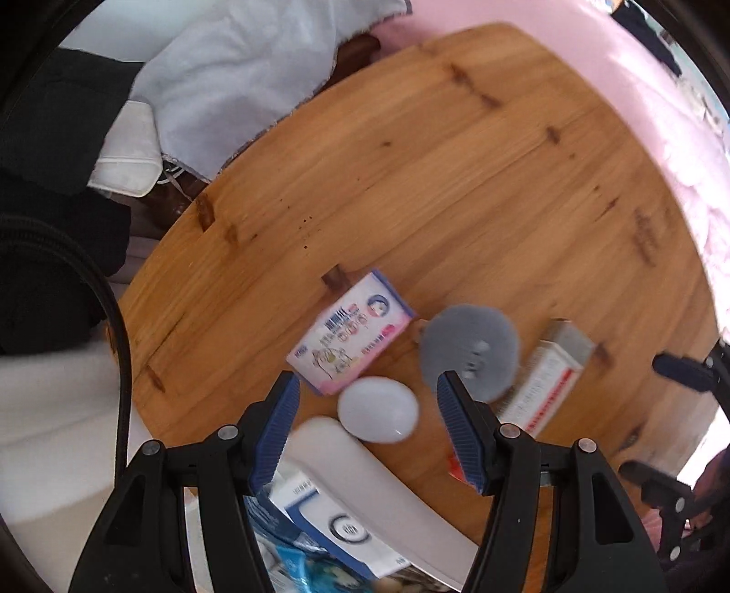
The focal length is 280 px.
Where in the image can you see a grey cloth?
(256,78)

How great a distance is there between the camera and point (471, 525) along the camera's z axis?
153mm

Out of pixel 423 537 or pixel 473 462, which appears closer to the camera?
pixel 473 462

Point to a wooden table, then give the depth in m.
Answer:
(456, 174), 0.159 m

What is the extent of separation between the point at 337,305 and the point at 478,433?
119 mm

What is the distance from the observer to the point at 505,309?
153 millimetres

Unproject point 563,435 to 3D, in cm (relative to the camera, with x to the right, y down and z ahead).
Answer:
(13.5, 8.9, 14.0)

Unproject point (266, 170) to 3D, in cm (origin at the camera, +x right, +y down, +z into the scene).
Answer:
(-7.7, -10.4, 19.0)

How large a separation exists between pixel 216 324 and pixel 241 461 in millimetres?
153

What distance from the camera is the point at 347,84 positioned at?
176 mm

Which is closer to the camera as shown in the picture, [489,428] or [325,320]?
[489,428]

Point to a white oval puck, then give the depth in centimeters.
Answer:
(379, 411), 16.5 centimeters

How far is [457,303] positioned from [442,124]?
125mm

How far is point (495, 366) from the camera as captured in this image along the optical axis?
149 mm

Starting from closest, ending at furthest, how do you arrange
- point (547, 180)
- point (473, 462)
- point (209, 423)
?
point (473, 462)
point (547, 180)
point (209, 423)

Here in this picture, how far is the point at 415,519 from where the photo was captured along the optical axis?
0.514ft

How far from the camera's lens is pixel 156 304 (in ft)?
0.709

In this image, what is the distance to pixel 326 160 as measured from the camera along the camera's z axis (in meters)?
0.179

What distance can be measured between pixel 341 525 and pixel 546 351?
0.593 ft

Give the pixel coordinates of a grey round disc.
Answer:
(470, 351)

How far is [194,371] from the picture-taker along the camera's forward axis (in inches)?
7.99
